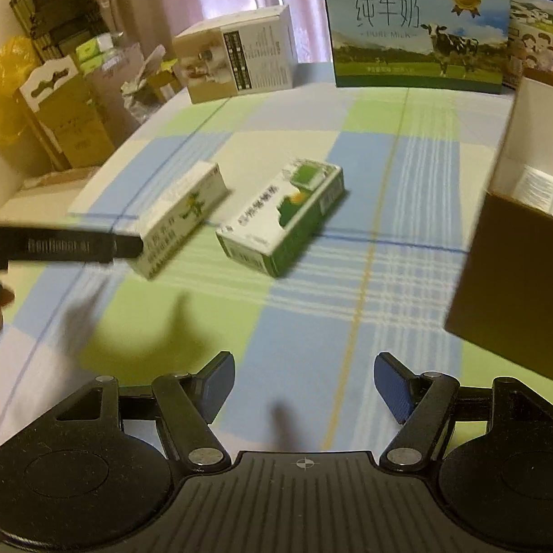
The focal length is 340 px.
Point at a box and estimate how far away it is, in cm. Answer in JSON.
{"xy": [266, 237], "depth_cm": 25.5}
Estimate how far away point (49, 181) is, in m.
1.089
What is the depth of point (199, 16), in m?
1.175
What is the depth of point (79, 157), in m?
1.022
